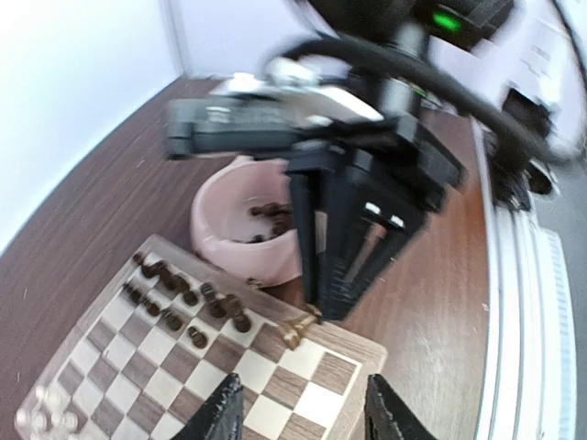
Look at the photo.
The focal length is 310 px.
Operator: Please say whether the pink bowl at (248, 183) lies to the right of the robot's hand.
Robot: No
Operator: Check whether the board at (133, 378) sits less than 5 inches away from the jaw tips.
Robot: No
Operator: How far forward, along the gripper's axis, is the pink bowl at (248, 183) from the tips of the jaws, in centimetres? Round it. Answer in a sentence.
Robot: The forward offset of the pink bowl at (248, 183) from the gripper's fingertips along the gripper's axis is 31 centimetres.
